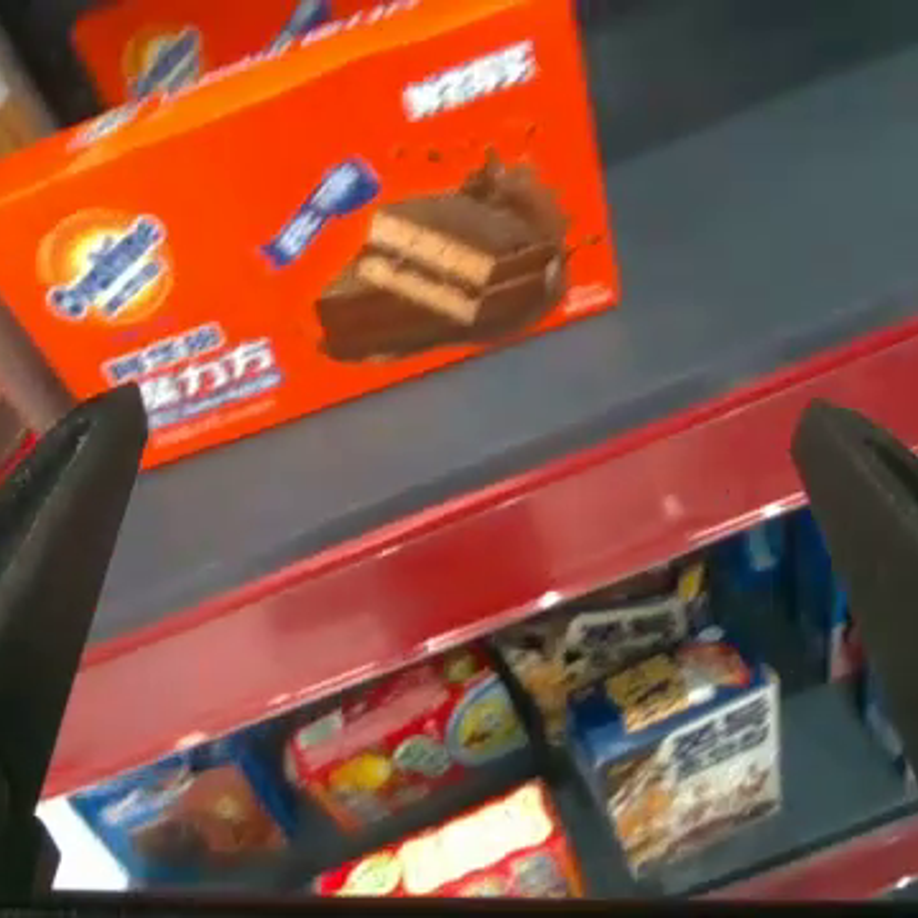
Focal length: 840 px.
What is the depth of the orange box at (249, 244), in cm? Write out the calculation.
Physical size ≈ 17.1 cm
Edge pixels: (23, 325), (592, 122)
Size in the image = √((592 − 23)² + (325 − 122)²) = 604 px
Distance = focal length × physical size ÷ size in the image = 840 × 17.1 ÷ 604 = 23.8 cm
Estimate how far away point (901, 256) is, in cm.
24.8
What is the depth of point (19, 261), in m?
0.231
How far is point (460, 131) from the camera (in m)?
0.226
